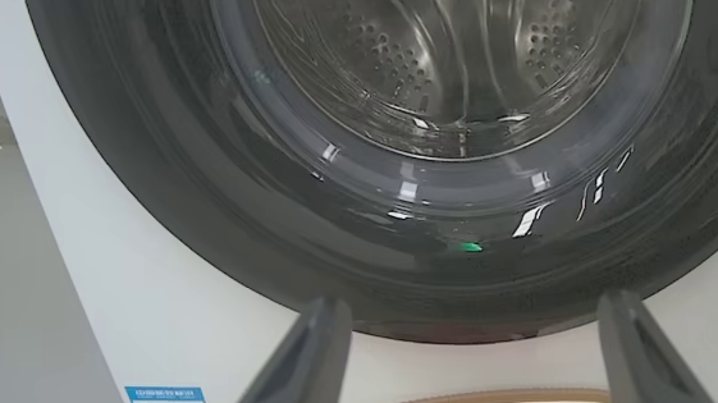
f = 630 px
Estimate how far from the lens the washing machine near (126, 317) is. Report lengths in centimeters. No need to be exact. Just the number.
55
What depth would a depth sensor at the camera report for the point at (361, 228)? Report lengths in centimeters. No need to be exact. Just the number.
46
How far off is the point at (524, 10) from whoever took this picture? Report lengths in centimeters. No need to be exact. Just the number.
41
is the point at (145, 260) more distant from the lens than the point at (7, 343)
No
